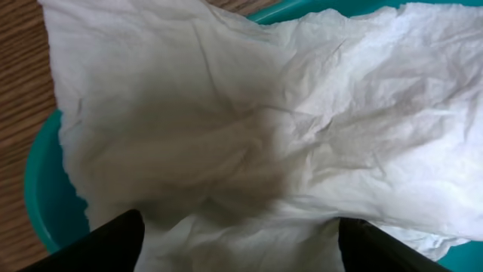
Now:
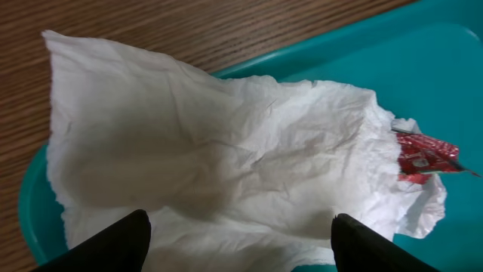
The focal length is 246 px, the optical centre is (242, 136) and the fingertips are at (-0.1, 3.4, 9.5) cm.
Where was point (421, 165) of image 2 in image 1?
out of view
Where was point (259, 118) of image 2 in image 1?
[324, 68]
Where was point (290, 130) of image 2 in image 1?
[368, 81]
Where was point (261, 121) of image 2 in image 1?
[326, 72]
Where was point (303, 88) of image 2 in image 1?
[384, 19]
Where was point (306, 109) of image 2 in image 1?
[390, 50]
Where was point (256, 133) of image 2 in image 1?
[320, 90]
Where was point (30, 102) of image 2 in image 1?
[30, 74]
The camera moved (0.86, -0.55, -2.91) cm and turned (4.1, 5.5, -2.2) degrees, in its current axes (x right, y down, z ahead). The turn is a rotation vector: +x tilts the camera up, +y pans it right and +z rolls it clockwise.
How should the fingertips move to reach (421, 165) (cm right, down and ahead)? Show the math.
Match in image 1: out of view, so can't triangulate
Depth ~ 11.6 cm
Right of the camera ~ 8.6 cm
Down from the camera ~ 1.4 cm
Offset = (right, down, depth) - fingertips = (8.6, 1.4, 11.6) - (-0.1, 3.4, 9.5) = (8.7, -2.0, 2.1) cm
Would the fingertips close on that exact spot? no
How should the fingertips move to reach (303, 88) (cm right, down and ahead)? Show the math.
Match in image 1: (384, 19)
Lens distortion: small
With the camera's turn undone = (384, 19) rotated by (-4.1, -5.5, 2.2) degrees = (354, 50)
Parallax in x = 354 - 303 = 51 px
Pixels from centre = 354 - 242 = 112 px
Depth = (focal length * move right - pixels from centre * move ahead) / parallax = (246 * 0.86 - 112 * (-2.91)) / 51 = (211.56 - (-325.92)) / 51 = 537.48 / 51 = 10.5 cm
Right of the camera = (x - centre x) * depth / focal length = (303 - 242) * 10.5 / 246 = 2.6 cm
Down from the camera = (y - centre y) * depth / focal length = (88 - 136) * 10.5 / 246 = -2.0 cm
Offset = (right, down, depth) - fingertips = (2.6, -2.0, 10.5) - (-0.1, 3.4, 9.5) = (2.7, -5.4, 1.0) cm
Would the fingertips close on that exact spot? no
